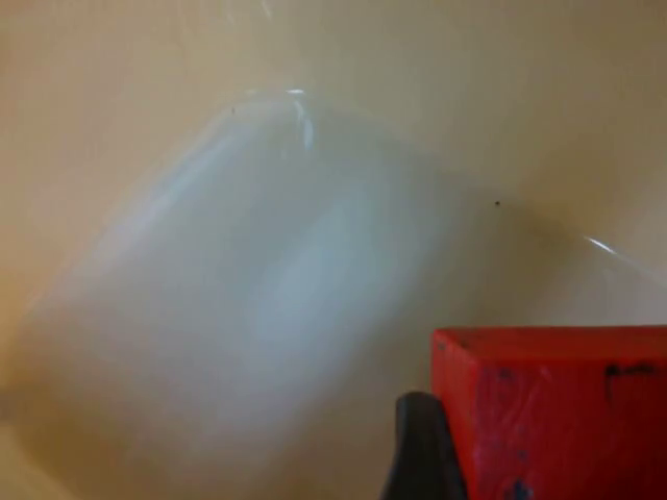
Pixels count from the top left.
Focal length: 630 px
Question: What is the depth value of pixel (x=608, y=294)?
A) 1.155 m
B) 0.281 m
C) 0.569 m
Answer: B) 0.281 m

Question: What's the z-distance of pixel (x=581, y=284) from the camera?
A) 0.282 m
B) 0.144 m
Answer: A) 0.282 m

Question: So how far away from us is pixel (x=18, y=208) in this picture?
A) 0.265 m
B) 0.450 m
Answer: A) 0.265 m

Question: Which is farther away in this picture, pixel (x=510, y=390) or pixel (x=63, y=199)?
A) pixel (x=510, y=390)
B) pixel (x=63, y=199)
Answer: B) pixel (x=63, y=199)

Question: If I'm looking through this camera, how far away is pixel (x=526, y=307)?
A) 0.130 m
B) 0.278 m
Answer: B) 0.278 m

